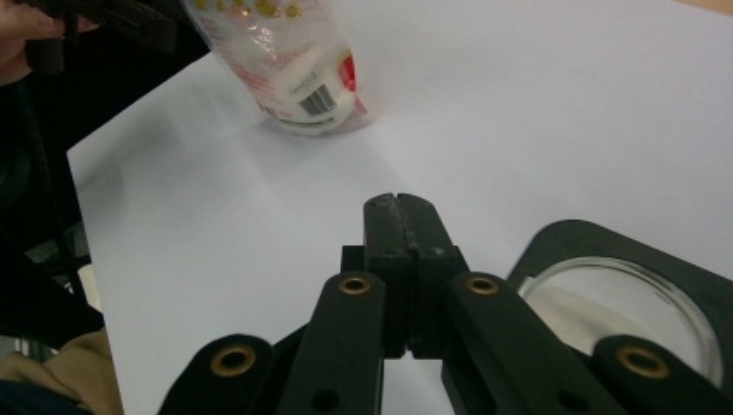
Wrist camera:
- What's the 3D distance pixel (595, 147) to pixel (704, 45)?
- 11.3 cm
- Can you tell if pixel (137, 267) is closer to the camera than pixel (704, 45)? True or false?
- false
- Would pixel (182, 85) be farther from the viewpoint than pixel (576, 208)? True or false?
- true
